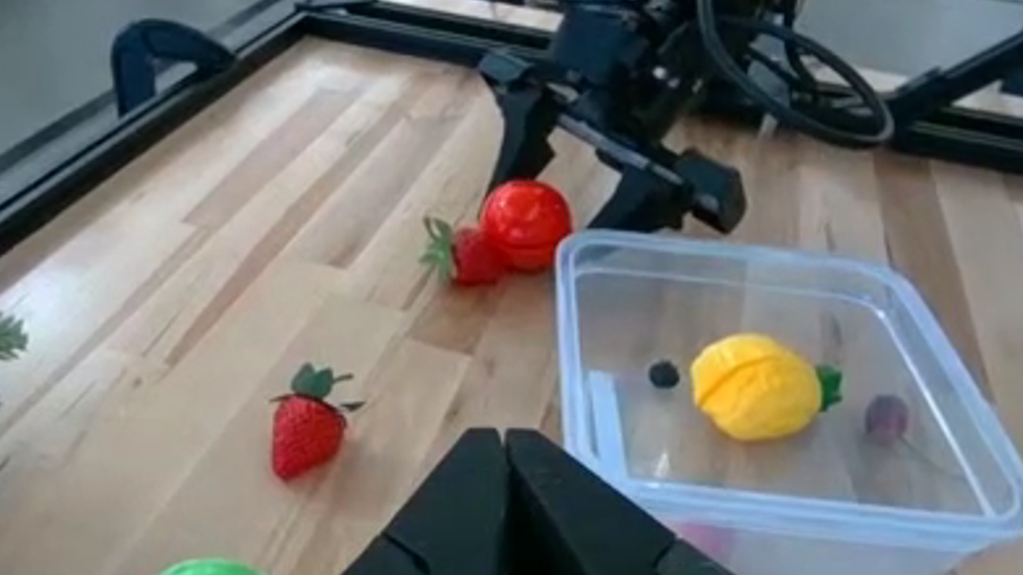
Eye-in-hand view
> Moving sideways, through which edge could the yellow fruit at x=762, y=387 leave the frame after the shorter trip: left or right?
right
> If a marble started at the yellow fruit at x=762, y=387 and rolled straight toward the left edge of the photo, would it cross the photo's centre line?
yes
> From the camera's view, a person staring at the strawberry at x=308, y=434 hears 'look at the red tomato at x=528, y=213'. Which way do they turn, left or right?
right
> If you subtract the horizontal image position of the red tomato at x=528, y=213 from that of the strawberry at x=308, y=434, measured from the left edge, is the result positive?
no
